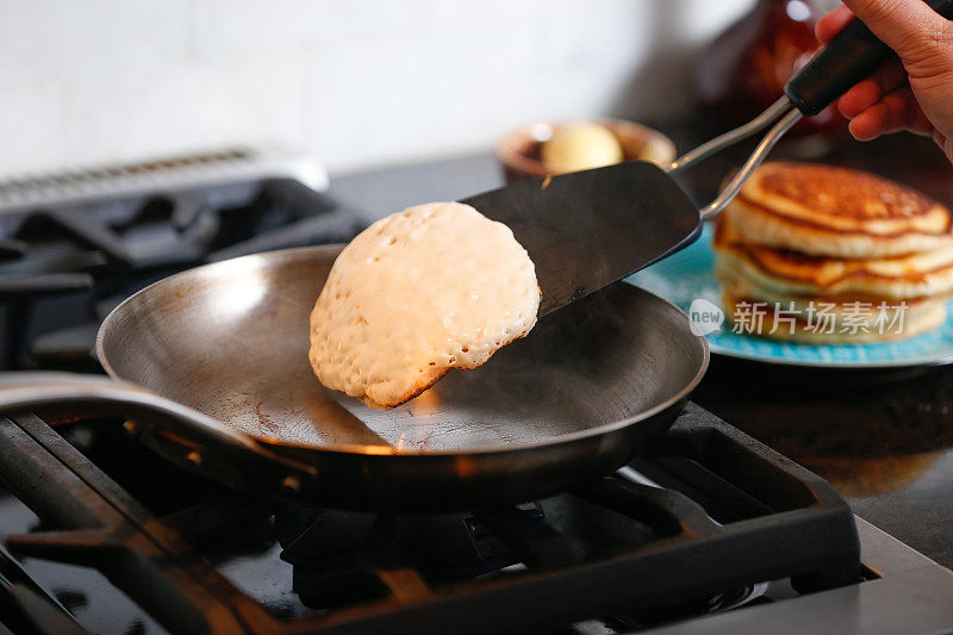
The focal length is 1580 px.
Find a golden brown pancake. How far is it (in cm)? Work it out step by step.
Pixel: (824, 331)
Edge pixels: (727, 315), (939, 324)
Size in the image = sqrt((939 - 727)^2 + (324 - 315)^2) = 212 px
Real size: about 11.0 cm
Depth = focal length * real size / size in the image = 1580 * 11.0 / 212 = 82.0 cm
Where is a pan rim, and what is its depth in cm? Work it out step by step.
Pixel: (386, 448)
Edge pixels: (95, 348), (681, 400)
Size in the image = sqrt((681 - 95)^2 + (400 - 348)^2) = 588 px
Real size: about 21.8 cm
Depth = focal length * real size / size in the image = 1580 * 21.8 / 588 = 58.6 cm
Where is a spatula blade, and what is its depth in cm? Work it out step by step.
Pixel: (592, 225)
Edge pixels: (461, 201), (697, 213)
Size in the image = sqrt((697 - 461)^2 + (213 - 201)^2) = 236 px
Real size: about 10.7 cm
Depth = focal length * real size / size in the image = 1580 * 10.7 / 236 = 71.6 cm
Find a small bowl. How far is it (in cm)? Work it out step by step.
Pixel: (535, 136)
Edge pixels: (497, 153), (671, 141)
Size in the image = sqrt((671 - 497)^2 + (153 - 141)^2) = 174 px
Real size: about 11.5 cm
Depth = focal length * real size / size in the image = 1580 * 11.5 / 174 = 104.4 cm
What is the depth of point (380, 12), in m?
1.051
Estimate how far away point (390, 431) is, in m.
0.690
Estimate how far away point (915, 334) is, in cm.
82.1
